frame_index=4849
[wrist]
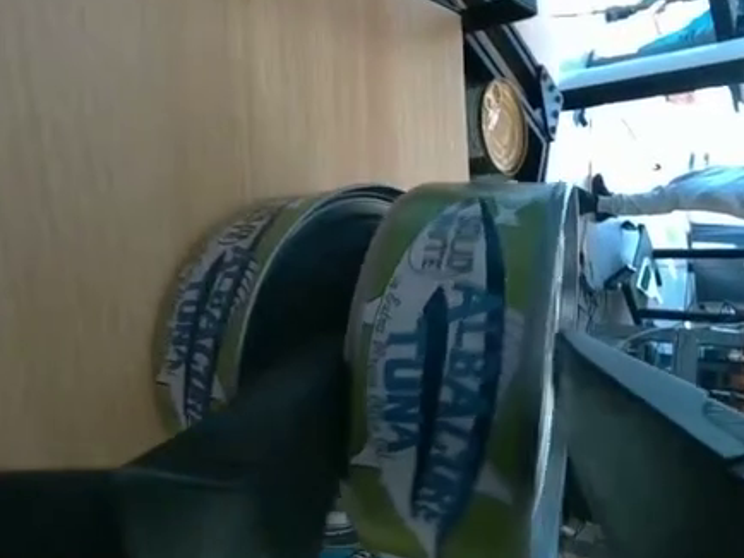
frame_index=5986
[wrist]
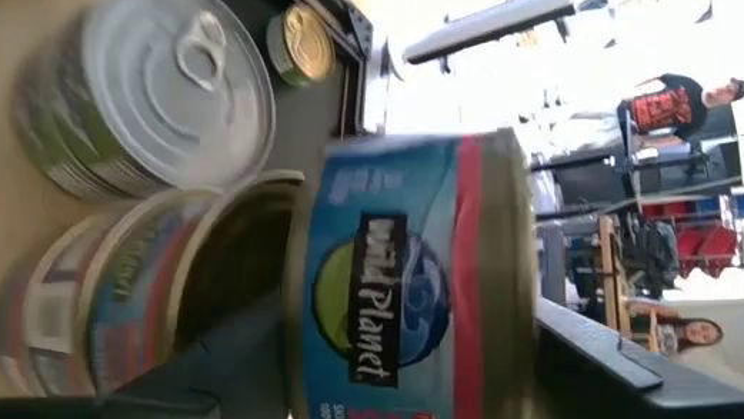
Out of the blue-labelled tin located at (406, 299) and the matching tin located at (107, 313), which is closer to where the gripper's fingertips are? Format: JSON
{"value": "blue-labelled tin"}

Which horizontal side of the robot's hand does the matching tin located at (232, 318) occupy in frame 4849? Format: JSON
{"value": "left"}

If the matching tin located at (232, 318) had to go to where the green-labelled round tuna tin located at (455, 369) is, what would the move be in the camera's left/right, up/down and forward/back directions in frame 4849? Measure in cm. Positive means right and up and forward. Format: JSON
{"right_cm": 4.1, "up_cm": -0.6, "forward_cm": -1.9}

